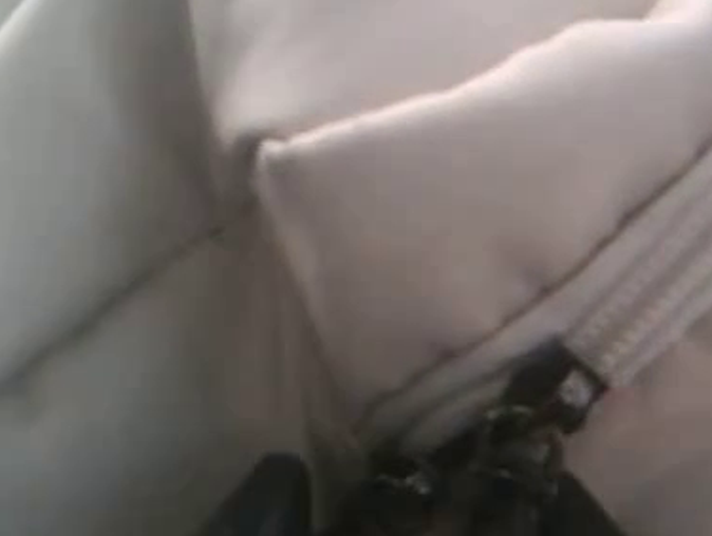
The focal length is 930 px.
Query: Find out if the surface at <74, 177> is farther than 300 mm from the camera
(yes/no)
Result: No
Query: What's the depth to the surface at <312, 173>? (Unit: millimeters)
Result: 116 mm
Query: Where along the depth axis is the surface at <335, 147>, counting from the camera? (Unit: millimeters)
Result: 116 mm
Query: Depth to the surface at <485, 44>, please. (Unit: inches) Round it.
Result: 5 in
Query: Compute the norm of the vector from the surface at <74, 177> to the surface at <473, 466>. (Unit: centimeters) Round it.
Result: 7 cm
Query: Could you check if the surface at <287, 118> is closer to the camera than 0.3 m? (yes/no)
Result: Yes
